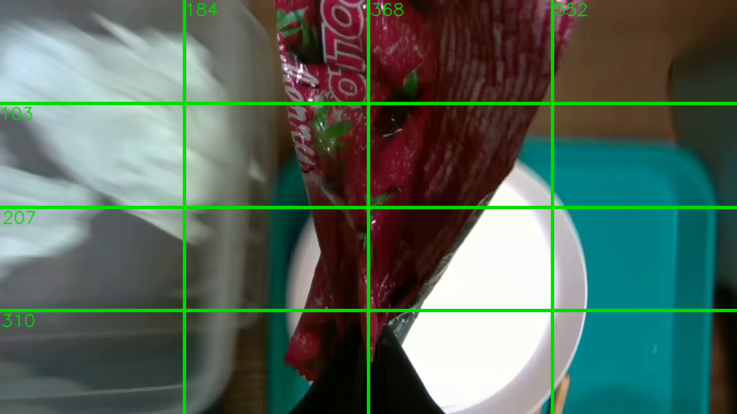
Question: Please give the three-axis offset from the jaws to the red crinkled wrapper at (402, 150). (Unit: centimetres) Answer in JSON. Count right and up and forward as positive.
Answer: {"right_cm": 0.9, "up_cm": 4.3, "forward_cm": 2.1}

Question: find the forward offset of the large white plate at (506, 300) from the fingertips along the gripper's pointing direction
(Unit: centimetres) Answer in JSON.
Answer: {"answer_cm": 12.5}

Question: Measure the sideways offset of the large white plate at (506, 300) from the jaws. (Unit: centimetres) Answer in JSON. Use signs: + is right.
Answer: {"right_cm": 9.1}

